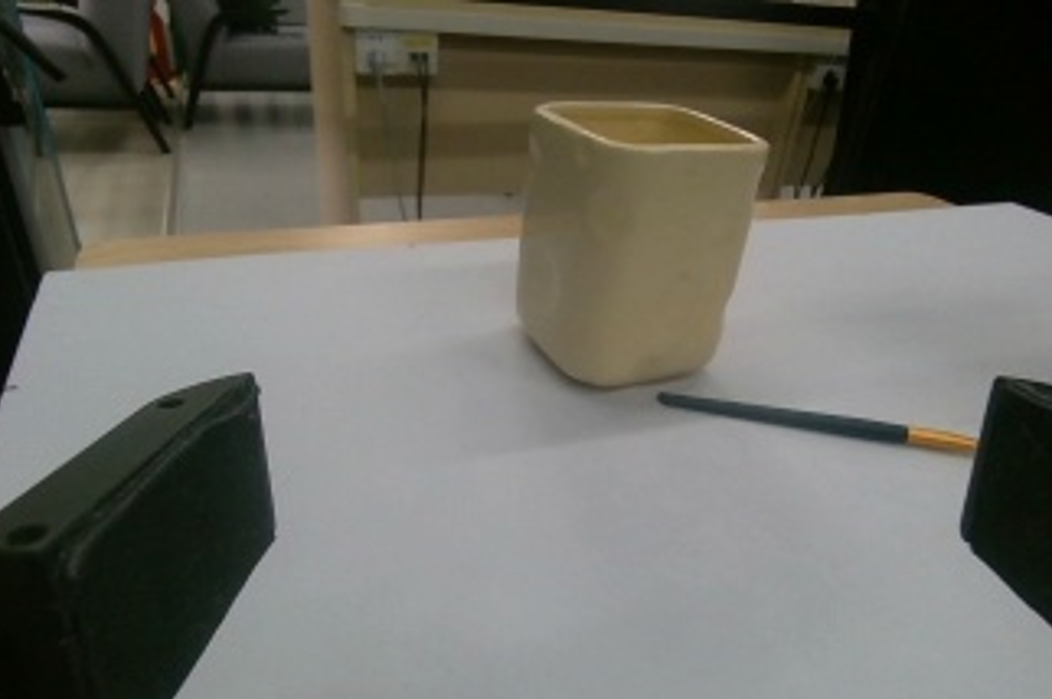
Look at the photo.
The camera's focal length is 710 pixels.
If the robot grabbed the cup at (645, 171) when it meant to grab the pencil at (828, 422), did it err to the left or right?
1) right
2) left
2)

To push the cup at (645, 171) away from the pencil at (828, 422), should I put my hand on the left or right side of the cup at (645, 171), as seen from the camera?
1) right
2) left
1)

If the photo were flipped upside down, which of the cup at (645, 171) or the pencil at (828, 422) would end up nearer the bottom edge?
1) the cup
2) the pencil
1)

